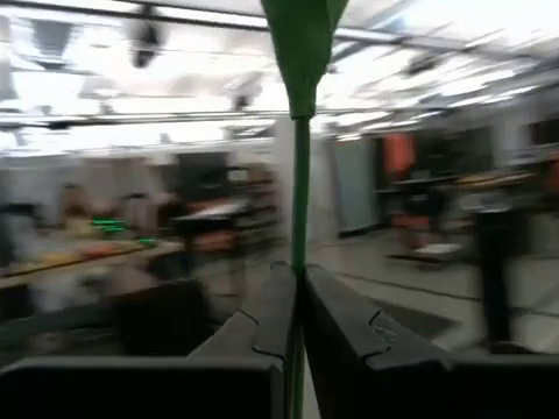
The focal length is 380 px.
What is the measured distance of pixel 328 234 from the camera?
5724 millimetres

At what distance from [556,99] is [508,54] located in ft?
2.605

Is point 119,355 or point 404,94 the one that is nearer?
point 119,355

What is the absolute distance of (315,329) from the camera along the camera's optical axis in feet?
0.279

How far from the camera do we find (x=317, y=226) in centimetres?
568.9

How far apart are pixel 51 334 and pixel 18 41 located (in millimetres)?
2679

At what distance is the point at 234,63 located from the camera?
4464 mm

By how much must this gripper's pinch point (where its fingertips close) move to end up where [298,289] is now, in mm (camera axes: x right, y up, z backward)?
(-1, 1, 20)

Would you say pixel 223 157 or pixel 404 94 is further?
pixel 404 94

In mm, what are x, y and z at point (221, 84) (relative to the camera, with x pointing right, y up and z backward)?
(-748, 1611, -4842)

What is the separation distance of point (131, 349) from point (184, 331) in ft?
1.159

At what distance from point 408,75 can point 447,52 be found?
52.5cm

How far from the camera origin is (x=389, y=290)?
3.653 metres

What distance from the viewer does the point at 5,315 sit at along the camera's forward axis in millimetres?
2311

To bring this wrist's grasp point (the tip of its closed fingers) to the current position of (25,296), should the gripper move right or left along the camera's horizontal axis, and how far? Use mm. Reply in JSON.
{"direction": "left", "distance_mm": 1676}

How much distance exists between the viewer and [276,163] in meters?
5.012

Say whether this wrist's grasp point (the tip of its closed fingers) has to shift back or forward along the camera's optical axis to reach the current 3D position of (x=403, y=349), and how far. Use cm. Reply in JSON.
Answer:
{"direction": "back", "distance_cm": 4.9}

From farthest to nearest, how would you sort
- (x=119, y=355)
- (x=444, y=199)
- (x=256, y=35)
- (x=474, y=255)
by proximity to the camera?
(x=444, y=199) > (x=256, y=35) > (x=119, y=355) > (x=474, y=255)

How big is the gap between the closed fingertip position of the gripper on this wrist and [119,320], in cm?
250.2

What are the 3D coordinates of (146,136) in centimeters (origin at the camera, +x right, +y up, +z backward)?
(-163.7, 89.1, -455.7)

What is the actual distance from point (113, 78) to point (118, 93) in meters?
0.262

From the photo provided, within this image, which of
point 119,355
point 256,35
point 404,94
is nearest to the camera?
point 119,355

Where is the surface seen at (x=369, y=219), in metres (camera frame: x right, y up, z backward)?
(1.348, -0.150, -5.736)

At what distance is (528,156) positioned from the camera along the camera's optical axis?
182.39 inches

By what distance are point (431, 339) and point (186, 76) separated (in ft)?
12.458

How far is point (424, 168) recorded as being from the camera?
4.740m
